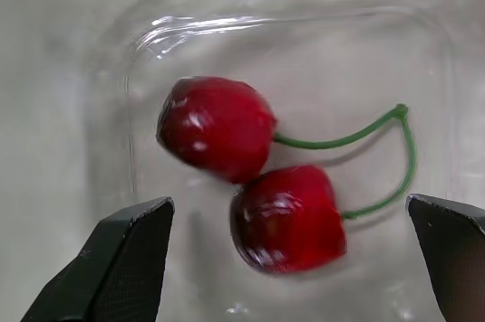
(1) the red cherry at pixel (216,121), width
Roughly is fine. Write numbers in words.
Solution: Three centimetres.
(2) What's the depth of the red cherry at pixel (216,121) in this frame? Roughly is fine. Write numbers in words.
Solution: Nine centimetres.
